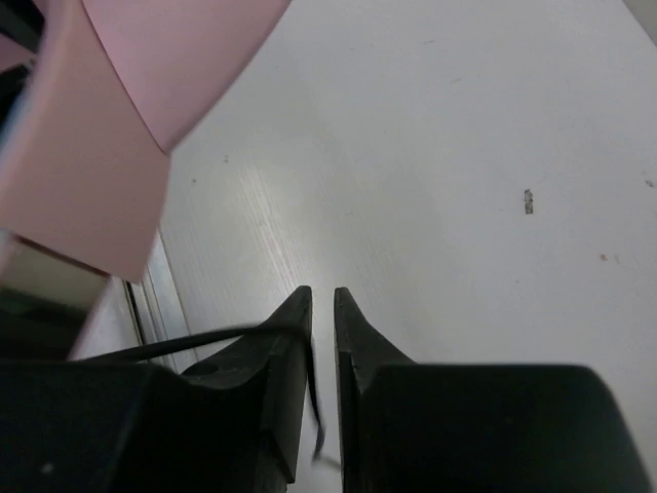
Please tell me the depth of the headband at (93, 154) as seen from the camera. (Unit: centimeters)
7.3cm
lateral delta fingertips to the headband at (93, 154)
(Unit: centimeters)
left 3.9cm
